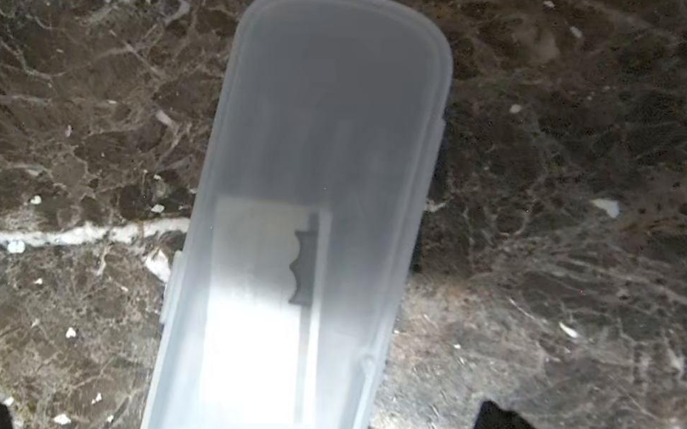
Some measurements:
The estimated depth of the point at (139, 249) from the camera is 183 mm.
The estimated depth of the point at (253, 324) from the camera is 185 mm.
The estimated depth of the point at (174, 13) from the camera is 174 mm.
